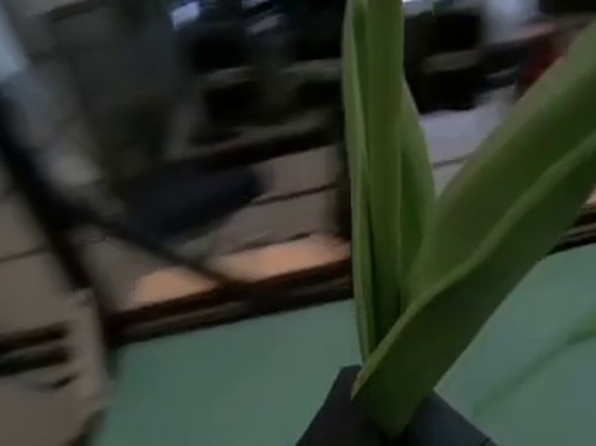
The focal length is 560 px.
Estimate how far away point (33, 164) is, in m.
0.601
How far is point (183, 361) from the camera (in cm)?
70.3
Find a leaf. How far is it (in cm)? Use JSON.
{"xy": [511, 203], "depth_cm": 7.6}
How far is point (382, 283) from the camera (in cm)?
8.9
